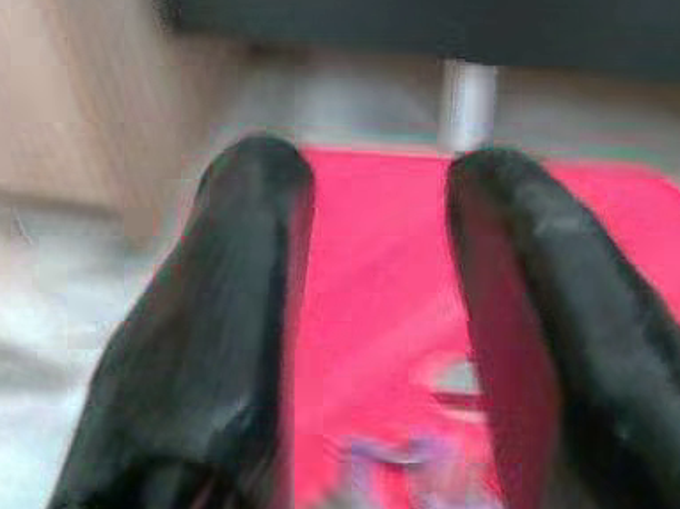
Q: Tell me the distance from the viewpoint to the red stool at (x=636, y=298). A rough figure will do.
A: 3 in
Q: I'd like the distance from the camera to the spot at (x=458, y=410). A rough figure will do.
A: 11 in
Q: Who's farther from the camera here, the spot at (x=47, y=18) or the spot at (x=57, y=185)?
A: the spot at (x=57, y=185)
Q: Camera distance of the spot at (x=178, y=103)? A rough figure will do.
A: 36 in
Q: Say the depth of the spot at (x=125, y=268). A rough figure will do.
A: 35 in
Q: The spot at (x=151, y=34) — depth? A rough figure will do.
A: 32 in
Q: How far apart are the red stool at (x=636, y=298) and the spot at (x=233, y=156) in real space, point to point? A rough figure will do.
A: 2 in
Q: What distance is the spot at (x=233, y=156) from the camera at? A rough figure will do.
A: 4 in
